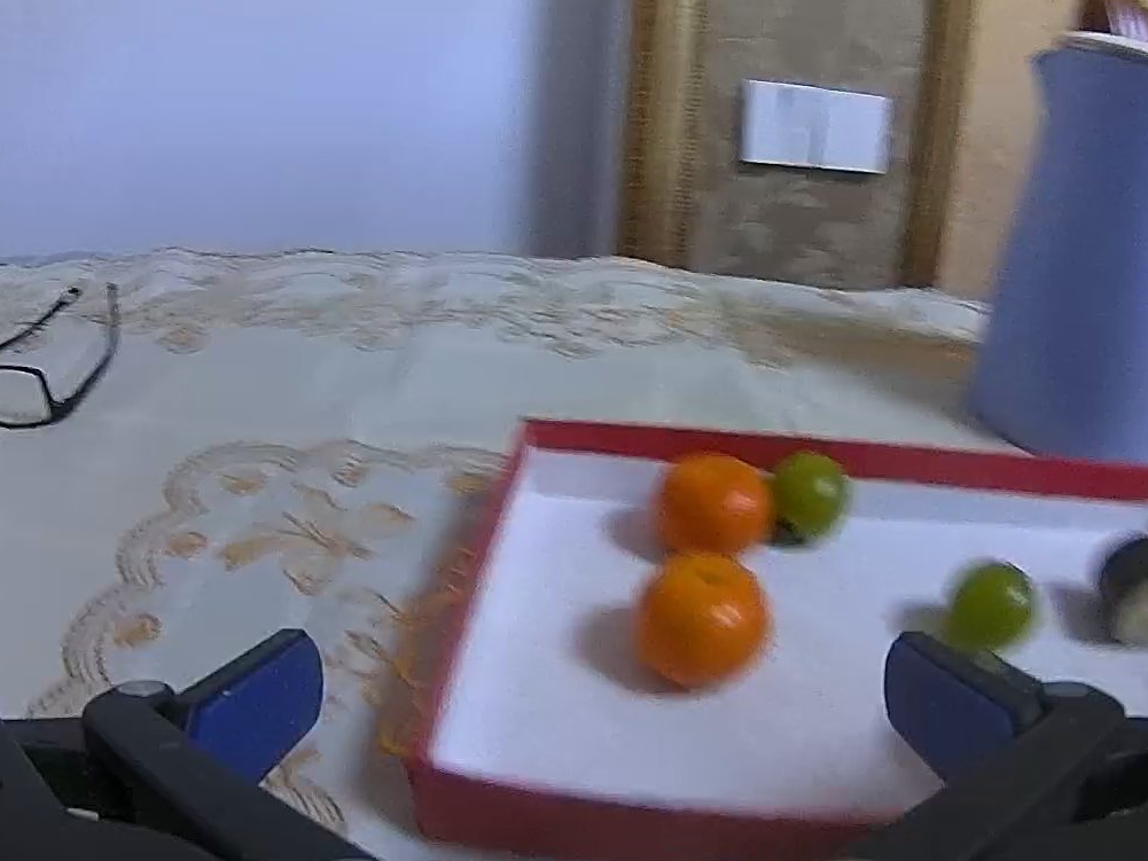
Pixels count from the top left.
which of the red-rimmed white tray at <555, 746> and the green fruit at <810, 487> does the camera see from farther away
The green fruit.
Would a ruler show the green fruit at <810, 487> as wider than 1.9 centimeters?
Yep.
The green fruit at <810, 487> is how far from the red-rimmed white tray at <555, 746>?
14.6 centimeters.
